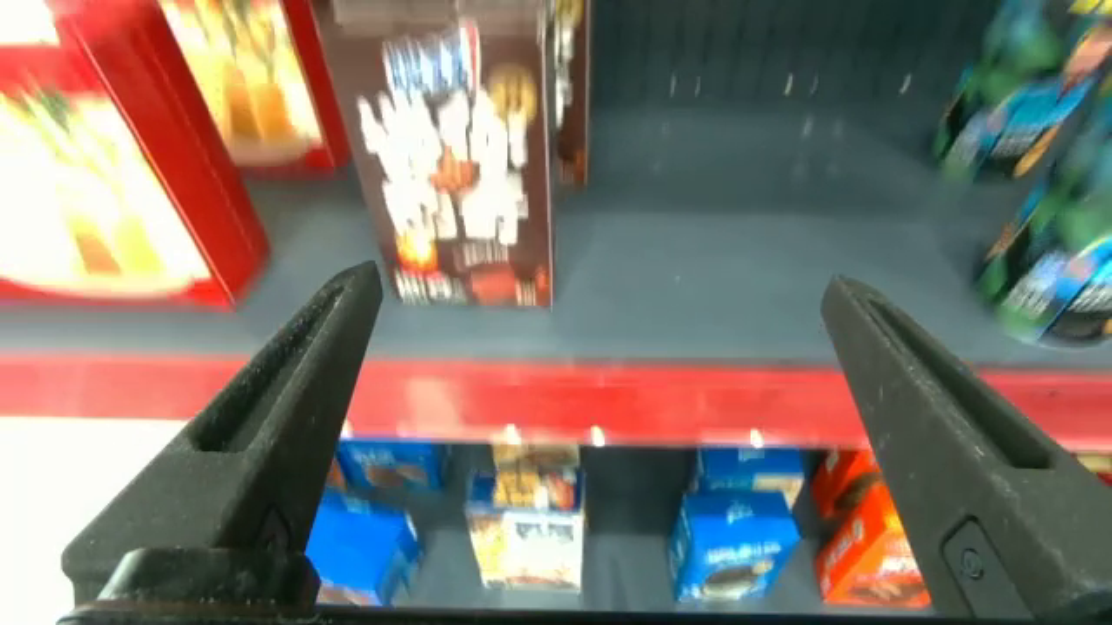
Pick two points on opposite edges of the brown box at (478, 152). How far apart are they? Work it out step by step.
True size ≈ 9.2 cm
Opposite edges: (353, 152), (548, 152)
Size in the image = 548 - 353 = 195 px
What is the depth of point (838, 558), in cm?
57.5
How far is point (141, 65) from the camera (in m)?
0.25
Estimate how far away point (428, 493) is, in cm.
69.8
